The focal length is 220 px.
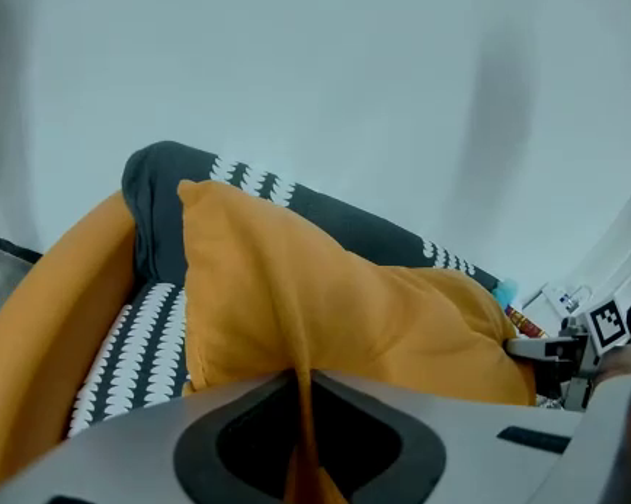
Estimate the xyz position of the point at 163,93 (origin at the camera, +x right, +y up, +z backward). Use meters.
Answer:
(-0.294, 0.323, -0.326)

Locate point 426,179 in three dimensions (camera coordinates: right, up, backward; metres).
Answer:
(0.295, 0.193, -0.541)

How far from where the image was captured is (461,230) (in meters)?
0.66

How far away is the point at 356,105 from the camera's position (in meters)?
0.42

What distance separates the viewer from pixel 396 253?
0.59 meters

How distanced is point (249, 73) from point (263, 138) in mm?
135

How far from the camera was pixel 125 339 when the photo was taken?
0.32 metres

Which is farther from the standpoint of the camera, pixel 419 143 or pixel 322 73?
pixel 419 143

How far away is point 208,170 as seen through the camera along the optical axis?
0.40 metres

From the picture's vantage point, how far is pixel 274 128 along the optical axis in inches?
16.60

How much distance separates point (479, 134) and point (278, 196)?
54.1 centimetres

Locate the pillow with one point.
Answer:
[326,301]

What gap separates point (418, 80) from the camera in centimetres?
38.9

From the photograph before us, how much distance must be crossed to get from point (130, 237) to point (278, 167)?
1.148 feet

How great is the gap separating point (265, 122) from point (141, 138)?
27.4cm

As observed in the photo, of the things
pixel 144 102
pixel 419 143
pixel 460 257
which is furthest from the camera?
pixel 460 257

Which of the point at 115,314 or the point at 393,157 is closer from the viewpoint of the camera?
the point at 115,314

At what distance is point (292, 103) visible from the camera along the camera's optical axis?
0.40 metres
